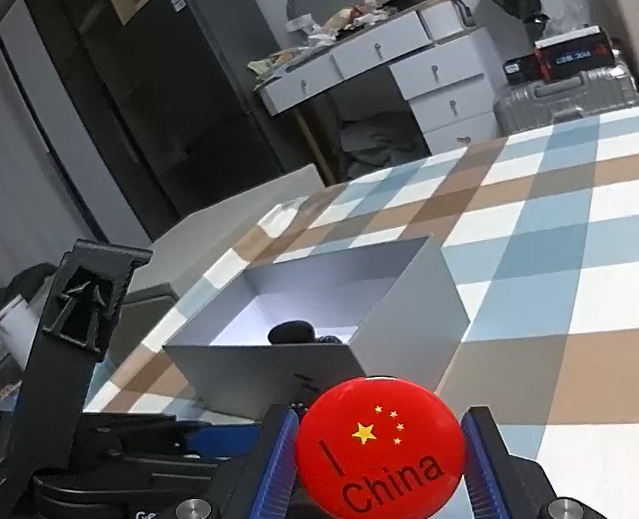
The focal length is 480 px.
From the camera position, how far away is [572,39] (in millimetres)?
1158

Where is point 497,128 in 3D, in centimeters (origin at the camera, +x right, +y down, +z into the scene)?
(64.8, -49.9, 164.5)

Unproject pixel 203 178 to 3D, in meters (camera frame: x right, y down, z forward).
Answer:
(-0.616, -0.431, 2.447)

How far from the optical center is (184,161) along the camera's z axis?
2492mm

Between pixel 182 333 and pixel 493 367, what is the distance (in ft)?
0.71

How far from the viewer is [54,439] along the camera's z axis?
0.14 m

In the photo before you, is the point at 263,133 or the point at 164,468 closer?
the point at 164,468

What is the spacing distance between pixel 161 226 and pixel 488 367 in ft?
9.59

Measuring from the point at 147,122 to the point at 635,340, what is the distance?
2698 millimetres

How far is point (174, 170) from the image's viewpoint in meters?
2.60

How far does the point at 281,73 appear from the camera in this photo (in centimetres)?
194.6

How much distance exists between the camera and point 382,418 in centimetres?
10.6

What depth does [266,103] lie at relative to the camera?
2101mm

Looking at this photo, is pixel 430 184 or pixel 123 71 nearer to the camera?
pixel 430 184

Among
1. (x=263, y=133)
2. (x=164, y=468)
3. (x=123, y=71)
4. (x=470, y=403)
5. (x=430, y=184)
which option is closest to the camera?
(x=164, y=468)

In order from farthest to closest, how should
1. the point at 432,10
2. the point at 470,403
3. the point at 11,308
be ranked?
the point at 432,10, the point at 11,308, the point at 470,403

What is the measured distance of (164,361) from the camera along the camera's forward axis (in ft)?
1.58

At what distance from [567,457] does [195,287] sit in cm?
51.2

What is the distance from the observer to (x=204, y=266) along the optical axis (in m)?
0.62

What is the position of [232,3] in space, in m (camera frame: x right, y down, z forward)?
(-0.466, -1.269, 2.103)

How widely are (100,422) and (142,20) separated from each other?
7.749 feet

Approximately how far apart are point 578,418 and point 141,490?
17.6 centimetres

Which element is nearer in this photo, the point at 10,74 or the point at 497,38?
the point at 497,38
